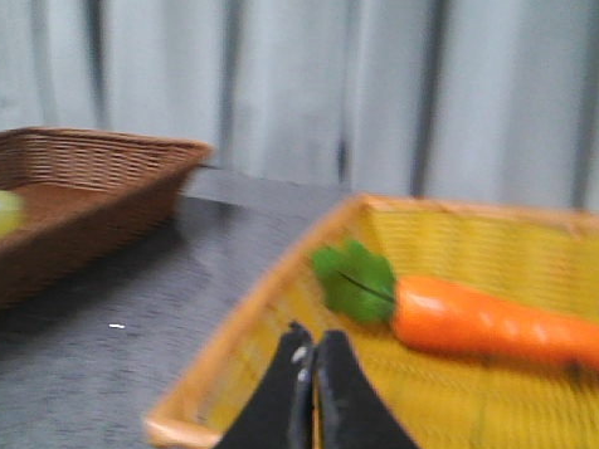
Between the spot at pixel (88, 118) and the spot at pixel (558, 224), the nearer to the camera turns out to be the spot at pixel (558, 224).
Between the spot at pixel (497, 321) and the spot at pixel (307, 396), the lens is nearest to the spot at pixel (307, 396).
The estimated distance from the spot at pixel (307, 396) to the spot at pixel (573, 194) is 0.59 meters.
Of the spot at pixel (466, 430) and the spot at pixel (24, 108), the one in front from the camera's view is the spot at pixel (466, 430).
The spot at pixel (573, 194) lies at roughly 0.61 meters from the camera.
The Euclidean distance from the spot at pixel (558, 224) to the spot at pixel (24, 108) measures 0.72 meters.
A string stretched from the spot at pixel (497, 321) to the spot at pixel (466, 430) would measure 0.07 meters.
